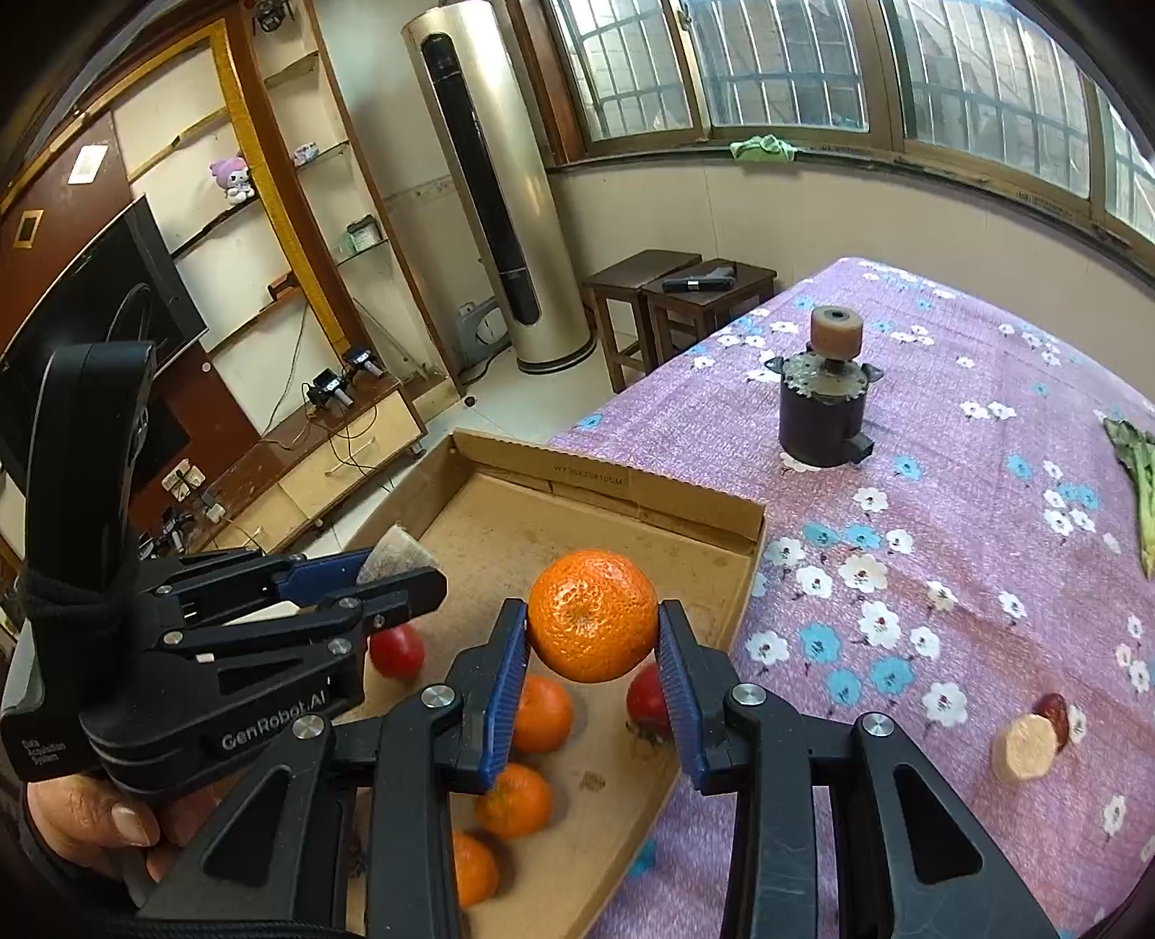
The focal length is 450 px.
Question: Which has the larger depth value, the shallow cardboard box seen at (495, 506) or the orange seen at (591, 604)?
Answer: shallow cardboard box

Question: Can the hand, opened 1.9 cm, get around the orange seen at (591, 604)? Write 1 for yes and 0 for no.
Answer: 0

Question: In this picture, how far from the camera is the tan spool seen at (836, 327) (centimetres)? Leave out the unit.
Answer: 20.9

